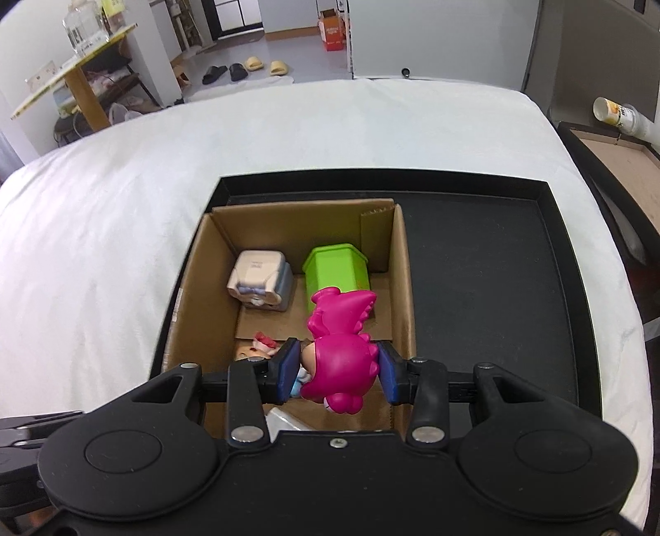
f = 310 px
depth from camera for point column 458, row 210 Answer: Approx. 12.8 in.
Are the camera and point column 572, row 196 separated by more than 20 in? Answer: No.
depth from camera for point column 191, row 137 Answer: Approx. 18.8 in.
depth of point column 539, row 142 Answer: Approx. 15.4 in.
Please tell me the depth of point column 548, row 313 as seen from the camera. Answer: Approx. 10.0 in.
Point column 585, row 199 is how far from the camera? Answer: Approx. 12.6 in.
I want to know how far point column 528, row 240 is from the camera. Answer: Approx. 11.7 in.
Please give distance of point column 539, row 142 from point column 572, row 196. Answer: Approx. 5.0 in.
